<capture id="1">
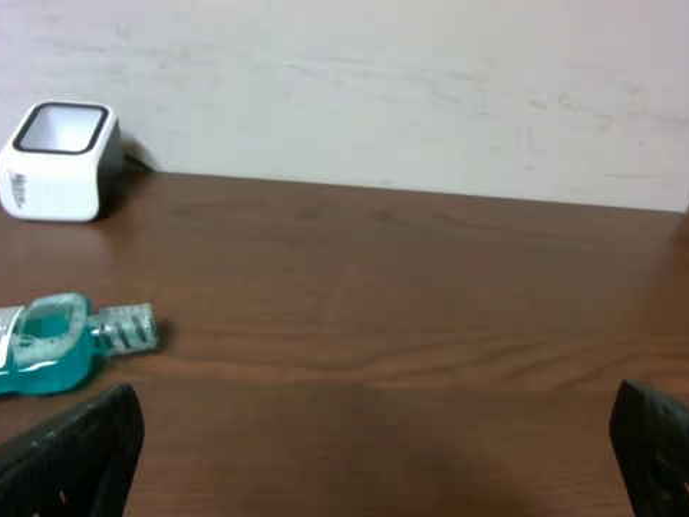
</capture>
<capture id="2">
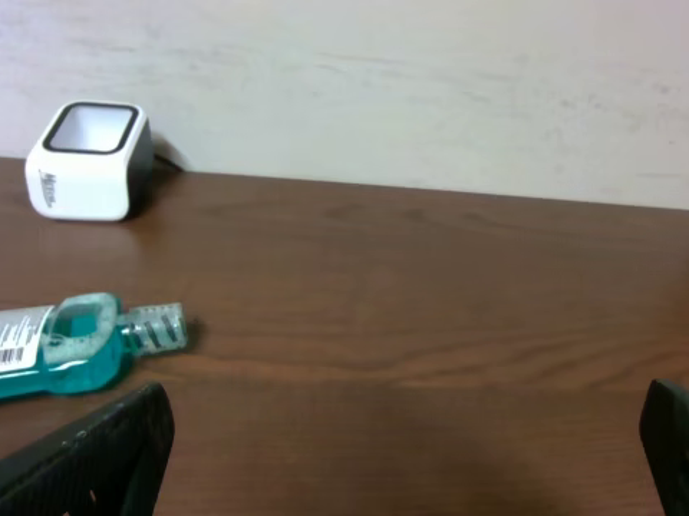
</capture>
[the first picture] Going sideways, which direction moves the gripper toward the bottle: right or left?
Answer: left
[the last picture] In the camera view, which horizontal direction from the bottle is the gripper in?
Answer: right
